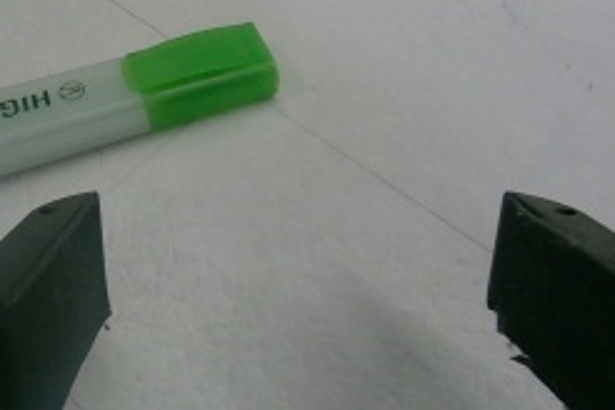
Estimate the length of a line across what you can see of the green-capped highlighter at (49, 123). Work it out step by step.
True span ~ 2.2 cm
Edge pixels: (38, 81), (58, 155)
Span in pixels = sqrt((58 - 38)**2 + (155 - 81)**2) = 77 px
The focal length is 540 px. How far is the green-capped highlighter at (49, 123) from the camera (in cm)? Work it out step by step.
Depth = focal length * true span / span in pixels = 540 * 2.2 / 77 = 15.4 cm
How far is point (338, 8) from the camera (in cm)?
18.9
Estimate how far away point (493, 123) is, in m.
0.162
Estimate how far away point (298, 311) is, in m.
0.133
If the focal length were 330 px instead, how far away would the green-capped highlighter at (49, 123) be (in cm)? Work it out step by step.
Depth = focal length * true span / span in pixels = 330 * 2.2 / 77 = 9.4 cm
